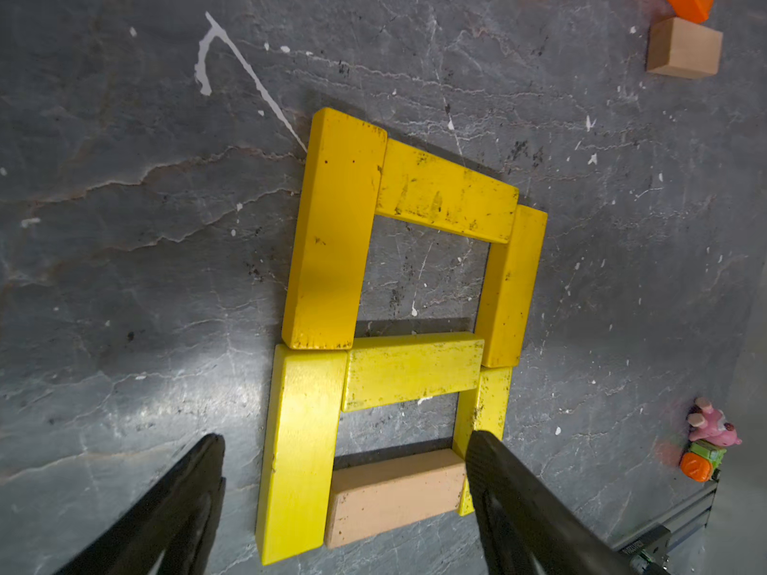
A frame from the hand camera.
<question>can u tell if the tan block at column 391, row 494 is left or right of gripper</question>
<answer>I'm going with right.</answer>
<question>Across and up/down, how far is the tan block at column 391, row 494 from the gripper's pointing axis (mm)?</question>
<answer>Move 24mm right and 88mm down.</answer>
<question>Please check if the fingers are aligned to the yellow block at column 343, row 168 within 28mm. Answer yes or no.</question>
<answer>no</answer>
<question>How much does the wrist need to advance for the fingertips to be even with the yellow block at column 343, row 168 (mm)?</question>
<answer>I'd say 70mm.</answer>
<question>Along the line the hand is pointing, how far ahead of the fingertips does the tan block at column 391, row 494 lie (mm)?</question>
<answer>The tan block at column 391, row 494: 42mm.</answer>
